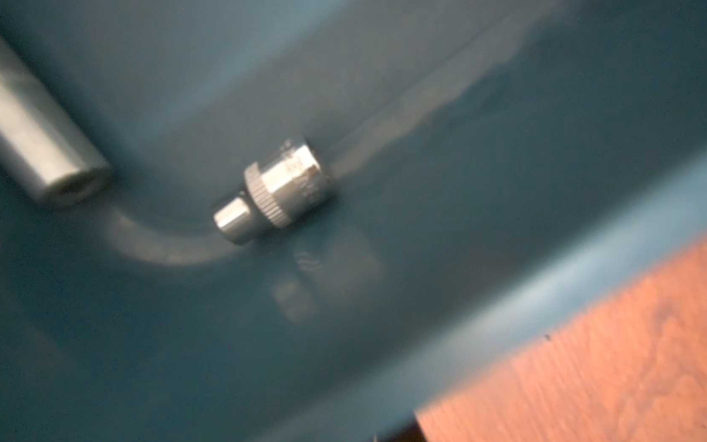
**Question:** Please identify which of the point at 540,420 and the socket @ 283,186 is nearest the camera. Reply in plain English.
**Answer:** The nearer one is the socket @ 283,186.

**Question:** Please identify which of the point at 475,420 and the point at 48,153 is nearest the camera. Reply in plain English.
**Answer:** The nearer one is the point at 48,153.

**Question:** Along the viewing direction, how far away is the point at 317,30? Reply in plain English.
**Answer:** Looks like 7.2 cm.

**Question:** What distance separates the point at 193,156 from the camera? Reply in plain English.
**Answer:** 7.8 cm or so.

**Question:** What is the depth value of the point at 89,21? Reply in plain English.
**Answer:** About 7.1 cm.

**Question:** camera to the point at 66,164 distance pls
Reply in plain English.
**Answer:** Depth: 7.2 cm.

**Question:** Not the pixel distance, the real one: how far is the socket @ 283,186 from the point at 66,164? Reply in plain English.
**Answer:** Best guess: 5.6 cm.

